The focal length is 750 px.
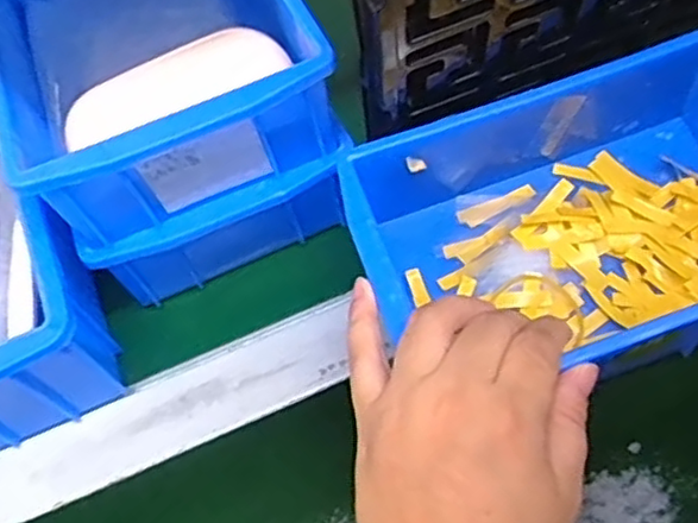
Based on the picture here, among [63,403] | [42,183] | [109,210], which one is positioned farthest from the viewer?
[63,403]

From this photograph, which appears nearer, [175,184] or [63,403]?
[175,184]

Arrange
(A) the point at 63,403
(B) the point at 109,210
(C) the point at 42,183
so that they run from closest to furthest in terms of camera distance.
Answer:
(C) the point at 42,183 → (B) the point at 109,210 → (A) the point at 63,403

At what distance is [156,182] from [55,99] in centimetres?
8.6

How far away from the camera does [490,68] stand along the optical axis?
0.34m

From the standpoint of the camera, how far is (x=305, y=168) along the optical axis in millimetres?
345

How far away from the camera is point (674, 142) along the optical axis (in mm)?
382

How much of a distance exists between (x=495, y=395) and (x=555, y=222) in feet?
0.45

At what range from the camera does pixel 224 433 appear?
35.3 centimetres

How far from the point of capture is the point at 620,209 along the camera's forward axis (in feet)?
1.19

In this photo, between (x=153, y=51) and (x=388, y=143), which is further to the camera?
(x=153, y=51)

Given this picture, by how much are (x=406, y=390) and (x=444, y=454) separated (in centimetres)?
2.8

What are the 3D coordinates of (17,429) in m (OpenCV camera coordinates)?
(-0.153, 0.078, 0.362)

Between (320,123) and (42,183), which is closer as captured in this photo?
(42,183)

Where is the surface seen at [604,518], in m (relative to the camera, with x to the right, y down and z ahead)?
(0.108, 0.108, 0.309)

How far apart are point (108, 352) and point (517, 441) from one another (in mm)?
209

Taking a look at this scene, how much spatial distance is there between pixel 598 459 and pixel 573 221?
4.44 inches

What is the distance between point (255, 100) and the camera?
0.29 metres

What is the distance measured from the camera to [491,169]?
1.259ft

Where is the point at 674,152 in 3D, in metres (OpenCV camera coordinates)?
(0.170, -0.057, 0.382)

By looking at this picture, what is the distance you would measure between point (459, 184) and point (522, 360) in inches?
5.71

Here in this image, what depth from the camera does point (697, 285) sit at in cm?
34.0

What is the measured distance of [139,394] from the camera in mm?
371
